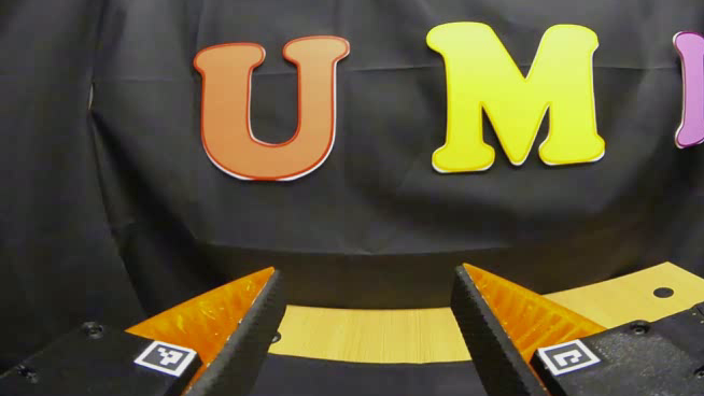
Input: Point (x=431, y=67) is less than 10 inches from camera, true?
1: No 2: Yes
Output: 1
Input: How far away does point (x=108, y=200) sit from the point where this was shot?
1: 45.3 inches 2: 24.3 inches
Output: 2
Input: How far away from the viewer does point (x=239, y=238) sit?
1: 41.5 inches 2: 17.3 inches 3: 26.8 inches 4: 64.4 inches
Output: 3
Input: So how far away from us is point (x=215, y=184) in this picture?
1: 50.3 inches 2: 13.3 inches 3: 97.8 inches 4: 25.9 inches
Output: 4
Input: Quick one: depth of point (x=208, y=172)?
1: 12.0 inches 2: 25.7 inches
Output: 2
Input: what is distance of point (x=377, y=357) to the camera
1: 20.0 inches 2: 28.2 inches
Output: 1
